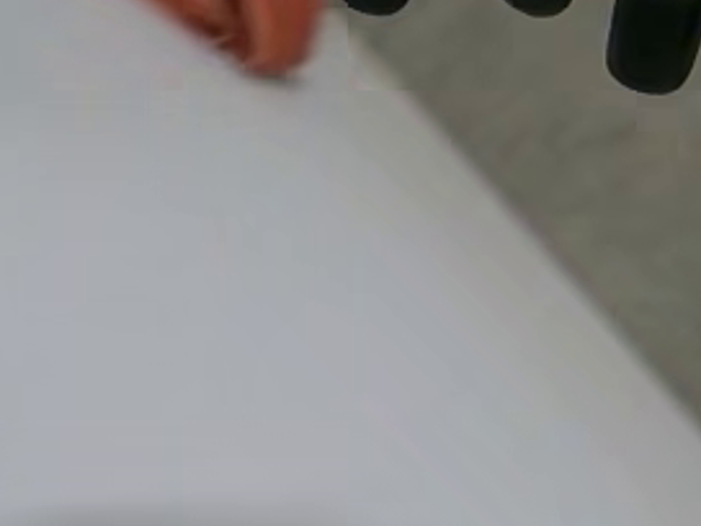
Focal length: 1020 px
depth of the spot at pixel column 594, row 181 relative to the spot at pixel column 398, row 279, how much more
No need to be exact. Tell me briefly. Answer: 8 inches more distance.
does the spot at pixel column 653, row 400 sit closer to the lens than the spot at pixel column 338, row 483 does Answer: No.
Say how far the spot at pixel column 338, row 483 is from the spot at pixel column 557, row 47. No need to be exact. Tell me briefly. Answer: Straight line: 20 inches.
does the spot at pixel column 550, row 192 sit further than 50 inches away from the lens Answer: No.
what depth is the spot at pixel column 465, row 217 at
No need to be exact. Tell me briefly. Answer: Its depth is about 28 inches.
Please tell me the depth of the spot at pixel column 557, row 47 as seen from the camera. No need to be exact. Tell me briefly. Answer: It's roughly 31 inches from the lens.
